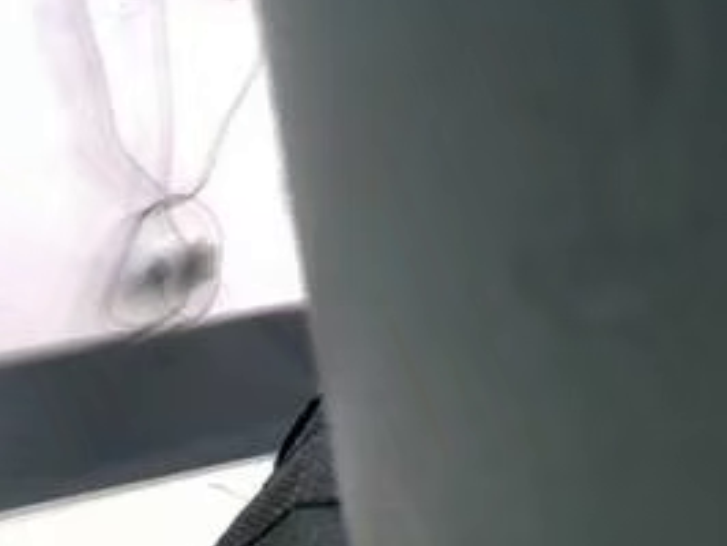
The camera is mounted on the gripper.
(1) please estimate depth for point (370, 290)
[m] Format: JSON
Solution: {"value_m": 0.070}
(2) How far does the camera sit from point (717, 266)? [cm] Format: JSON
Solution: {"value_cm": 6.6}
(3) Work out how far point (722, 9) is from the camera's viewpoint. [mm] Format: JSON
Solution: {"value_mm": 61}
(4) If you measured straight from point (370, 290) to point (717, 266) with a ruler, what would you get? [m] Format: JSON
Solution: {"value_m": 0.022}
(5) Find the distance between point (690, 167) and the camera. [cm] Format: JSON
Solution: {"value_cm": 6.6}
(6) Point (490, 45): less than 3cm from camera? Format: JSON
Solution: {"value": false}
